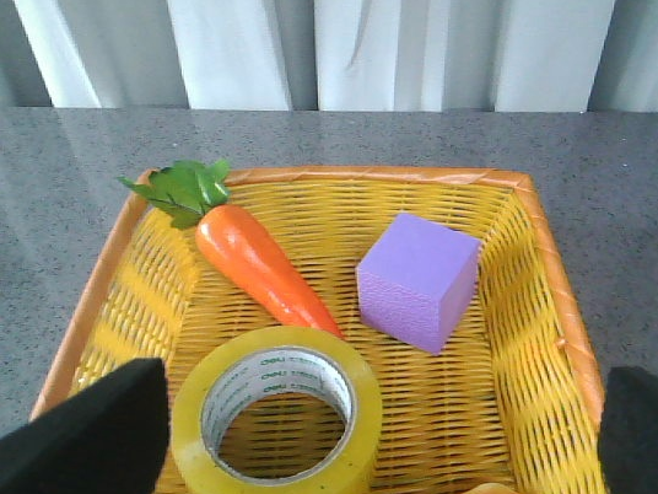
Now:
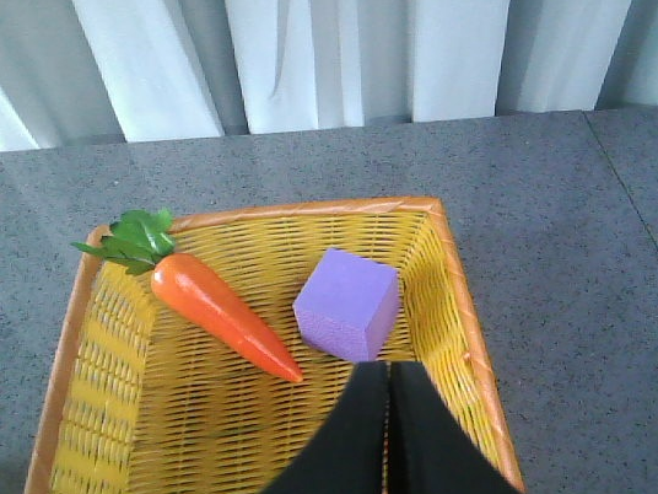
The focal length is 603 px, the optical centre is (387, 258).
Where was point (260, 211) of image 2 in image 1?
[327, 171]
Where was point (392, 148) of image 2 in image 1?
[471, 134]
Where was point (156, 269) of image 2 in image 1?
[204, 220]
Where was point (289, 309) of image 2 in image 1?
[347, 282]
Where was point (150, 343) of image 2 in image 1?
[189, 305]
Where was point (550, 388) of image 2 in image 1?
hidden
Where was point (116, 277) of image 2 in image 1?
[160, 227]
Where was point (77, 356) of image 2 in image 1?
[107, 300]
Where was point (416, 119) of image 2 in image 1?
[499, 109]
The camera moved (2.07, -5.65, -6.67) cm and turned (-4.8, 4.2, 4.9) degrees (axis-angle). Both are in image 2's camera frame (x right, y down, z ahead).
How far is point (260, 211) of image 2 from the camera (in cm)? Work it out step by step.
In image 1: (327, 171)
Lens distortion: small
Without the rotation = (327, 171) rotated by (4.8, -4.2, -4.9) degrees = (271, 125)
Disparity in y = 125 - 211 = -86 px
Pixels from centre = 125 - 258 = -133 px
Depth = (focal length * move down - pixels from centre * move ahead) / disparity = (603 * (-5.65) - (-133) * (-6.67)) / (-86) = (-3406.95 - 887.11) / (-86) = -4294.06 / (-86) = 49.9 cm
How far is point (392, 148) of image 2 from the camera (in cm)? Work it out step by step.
In image 1: (471, 134)
Lens distortion: small
Without the rotation = (471, 134) rotated by (4.8, -4.2, -4.9) degrees = (414, 76)
Disparity in y = 76 - 148 = -72 px
Pixels from centre = 76 - 258 = -182 px
Depth = (focal length * move down - pixels from centre * move ahead) / disparity = (603 * (-5.65) - (-182) * (-6.67)) / (-72) = (-3406.95 - 1213.94) / (-72) = -4620.89 / (-72) = 64.2 cm
